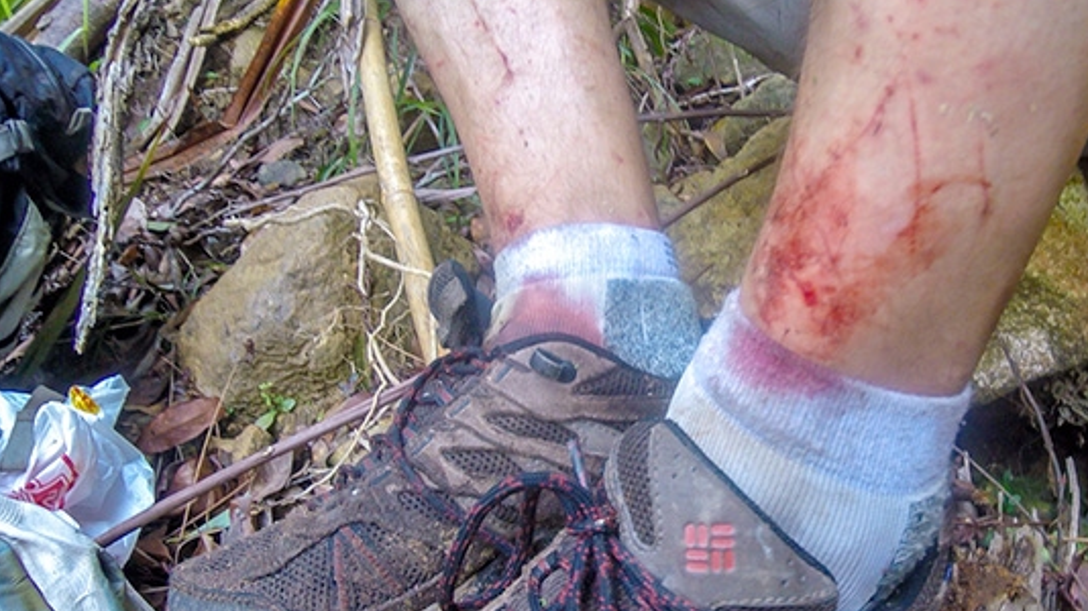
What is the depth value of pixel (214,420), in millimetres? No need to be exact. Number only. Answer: 821
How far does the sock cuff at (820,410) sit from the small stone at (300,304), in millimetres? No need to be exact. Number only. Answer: 509
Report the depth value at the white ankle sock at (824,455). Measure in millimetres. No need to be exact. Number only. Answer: 413
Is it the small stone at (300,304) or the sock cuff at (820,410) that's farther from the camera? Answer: small stone
